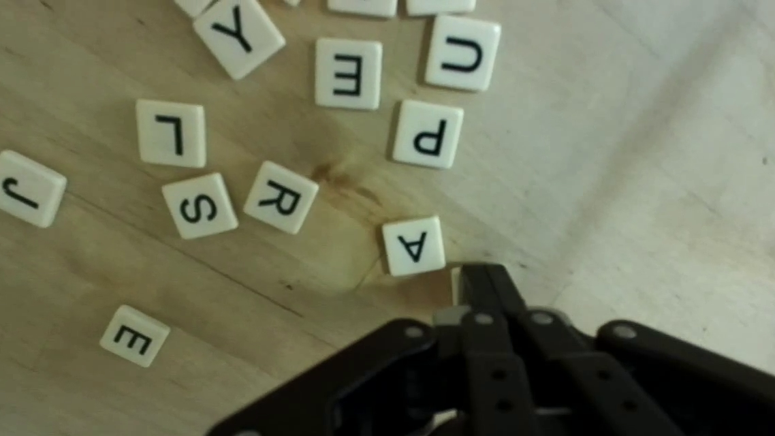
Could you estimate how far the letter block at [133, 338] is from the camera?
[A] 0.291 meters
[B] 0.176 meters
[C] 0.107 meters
B
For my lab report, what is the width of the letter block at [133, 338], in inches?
0.8 inches
